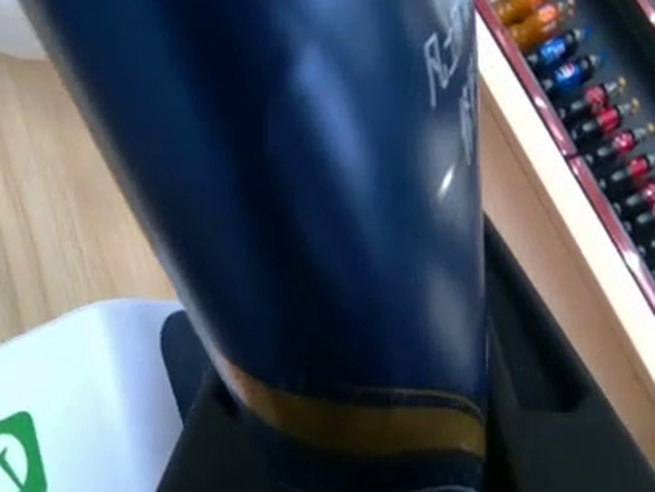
> what's the real distance the spot at (607, 491) to the spot at (235, 477)
Roughly is fine.
The real-world distance between the spot at (607, 491) and the spot at (235, 477) is approximately 4 cm.
> What is the distance between the camera and the spot at (235, 477)? Roughly is fine.
Along the camera's viewing axis, the spot at (235, 477) is 7 cm out.
> Guess how far the spot at (50, 343) is from the lens. Roughly is fine.
Looking through the camera, the spot at (50, 343) is about 11 cm away.
> For the spot at (600, 160) and the spot at (98, 356), which is farther from the camera?
Comparing the spot at (98, 356) and the spot at (600, 160), the more distant object is the spot at (600, 160).
> When you look at this picture and think about how far things are from the camera, which would you say is nearer, the spot at (204, 441) or the spot at (106, 210)?
From the camera's viewpoint, the closer of the spot at (204, 441) and the spot at (106, 210) is the spot at (204, 441).
